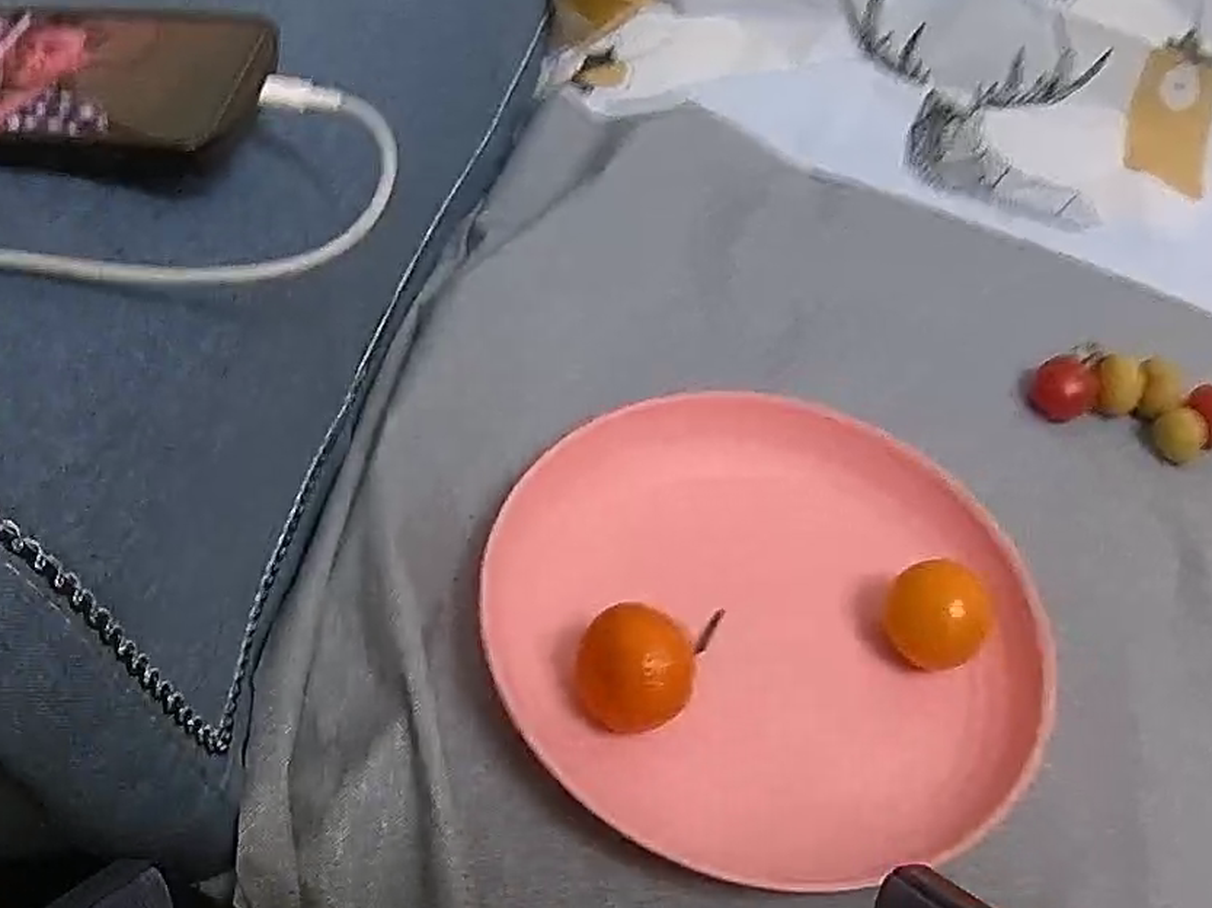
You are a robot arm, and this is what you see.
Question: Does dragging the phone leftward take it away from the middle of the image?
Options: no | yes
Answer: yes

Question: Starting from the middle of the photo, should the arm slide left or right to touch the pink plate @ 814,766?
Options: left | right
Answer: right

